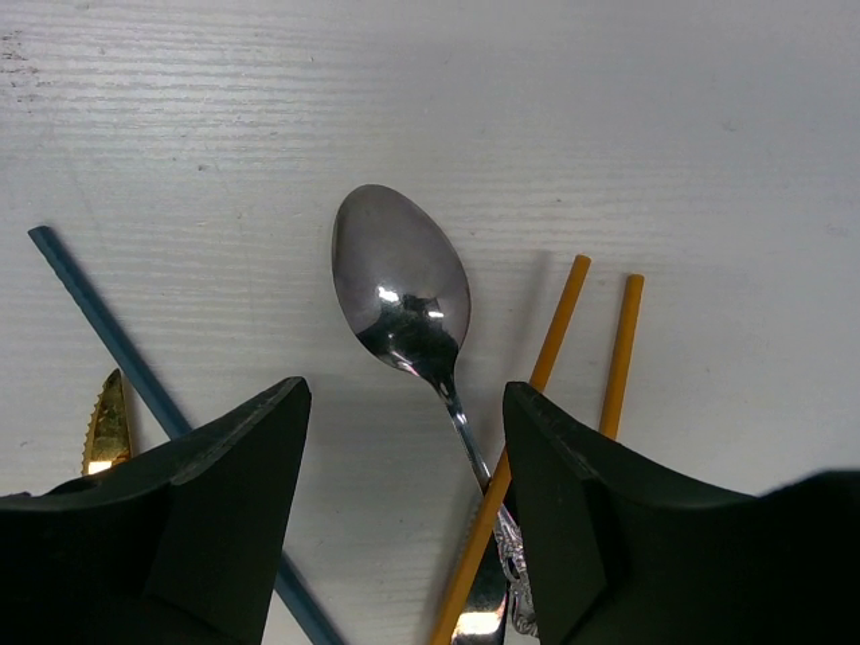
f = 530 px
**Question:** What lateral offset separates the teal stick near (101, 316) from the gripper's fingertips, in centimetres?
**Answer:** 8.3 left

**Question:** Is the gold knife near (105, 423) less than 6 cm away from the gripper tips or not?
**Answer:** no

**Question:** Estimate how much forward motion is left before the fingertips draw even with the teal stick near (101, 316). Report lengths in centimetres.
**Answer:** 1.2

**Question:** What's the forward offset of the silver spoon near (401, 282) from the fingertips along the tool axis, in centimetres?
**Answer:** 1.8

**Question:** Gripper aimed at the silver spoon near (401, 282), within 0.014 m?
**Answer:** no

